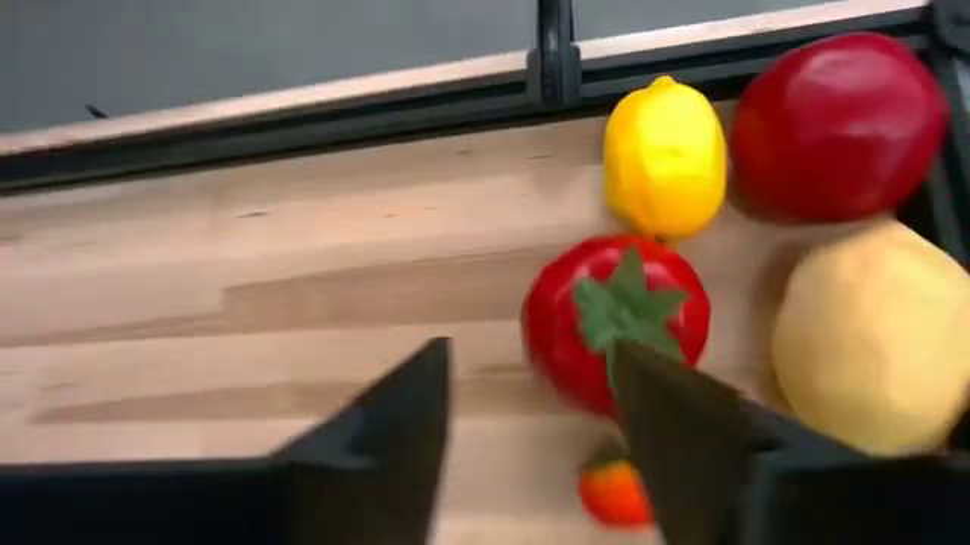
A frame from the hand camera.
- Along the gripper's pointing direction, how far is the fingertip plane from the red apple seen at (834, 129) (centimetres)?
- 8 cm
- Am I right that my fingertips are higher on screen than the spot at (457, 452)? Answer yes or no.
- Yes
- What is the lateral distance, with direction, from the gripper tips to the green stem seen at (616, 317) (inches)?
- 1 in right
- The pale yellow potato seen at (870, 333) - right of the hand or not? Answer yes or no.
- Yes
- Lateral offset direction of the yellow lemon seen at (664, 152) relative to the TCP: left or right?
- Right
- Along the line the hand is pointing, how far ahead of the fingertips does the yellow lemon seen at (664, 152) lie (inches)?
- 4 in
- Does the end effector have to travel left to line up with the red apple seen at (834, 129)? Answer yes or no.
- No
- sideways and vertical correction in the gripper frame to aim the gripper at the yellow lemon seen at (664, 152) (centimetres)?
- 5 cm right and 3 cm up
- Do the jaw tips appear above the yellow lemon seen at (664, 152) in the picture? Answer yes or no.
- No
